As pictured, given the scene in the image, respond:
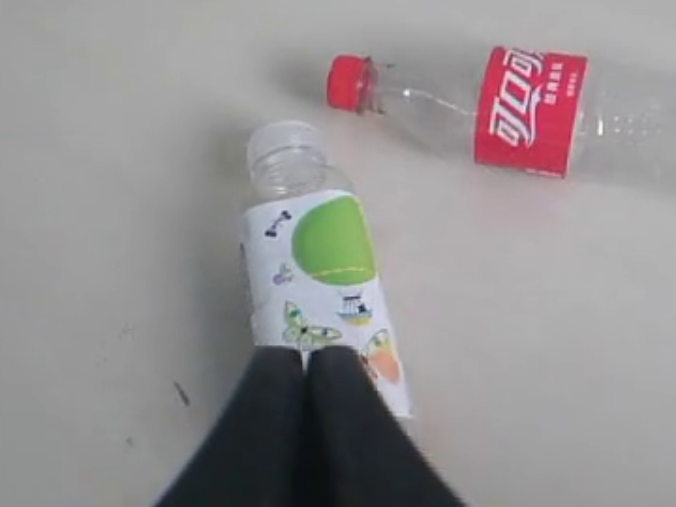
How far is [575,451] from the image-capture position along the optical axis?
425mm

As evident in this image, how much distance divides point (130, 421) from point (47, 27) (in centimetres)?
28.1

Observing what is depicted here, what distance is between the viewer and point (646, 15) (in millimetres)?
534

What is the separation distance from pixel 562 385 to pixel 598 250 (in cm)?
7.3

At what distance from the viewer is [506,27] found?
1.780 feet

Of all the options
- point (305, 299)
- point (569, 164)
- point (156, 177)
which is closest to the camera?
point (305, 299)

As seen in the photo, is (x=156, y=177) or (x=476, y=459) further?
(x=156, y=177)

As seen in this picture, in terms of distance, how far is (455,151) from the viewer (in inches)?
19.04

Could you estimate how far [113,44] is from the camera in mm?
576

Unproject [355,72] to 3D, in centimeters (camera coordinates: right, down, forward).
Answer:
(1.0, -9.7, 48.7)

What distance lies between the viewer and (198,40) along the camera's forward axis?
0.569 m

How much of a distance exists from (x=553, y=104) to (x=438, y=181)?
81 mm

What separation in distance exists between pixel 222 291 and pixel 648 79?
0.238m

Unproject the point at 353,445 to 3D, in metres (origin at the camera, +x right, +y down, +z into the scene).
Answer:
(0.001, 0.019, 0.093)

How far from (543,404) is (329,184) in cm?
14.0

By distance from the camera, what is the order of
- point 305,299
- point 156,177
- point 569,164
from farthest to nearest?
point 156,177, point 569,164, point 305,299

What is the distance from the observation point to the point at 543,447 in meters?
0.428

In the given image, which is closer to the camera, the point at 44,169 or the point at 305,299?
the point at 305,299

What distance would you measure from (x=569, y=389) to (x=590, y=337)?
0.092ft

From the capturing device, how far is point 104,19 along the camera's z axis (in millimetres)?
587

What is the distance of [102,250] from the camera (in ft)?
1.652

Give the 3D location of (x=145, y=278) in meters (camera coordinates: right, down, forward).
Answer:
(-0.102, 0.013, 0.492)

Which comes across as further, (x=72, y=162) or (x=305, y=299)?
(x=72, y=162)
